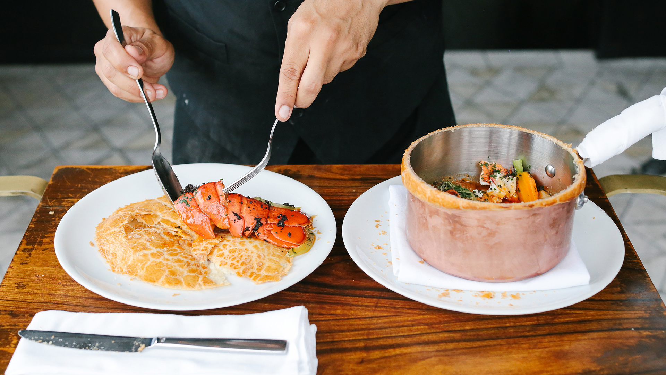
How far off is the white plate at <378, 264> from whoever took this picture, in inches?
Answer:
27.2 inches
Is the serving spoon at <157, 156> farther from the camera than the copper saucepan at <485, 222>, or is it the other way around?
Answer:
the serving spoon
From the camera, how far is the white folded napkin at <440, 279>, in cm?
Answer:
66.2 centimeters
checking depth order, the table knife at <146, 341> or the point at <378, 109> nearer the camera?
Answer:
the table knife at <146, 341>
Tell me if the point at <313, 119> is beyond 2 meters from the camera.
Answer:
no
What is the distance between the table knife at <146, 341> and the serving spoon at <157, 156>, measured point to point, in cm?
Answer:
26.0 centimeters
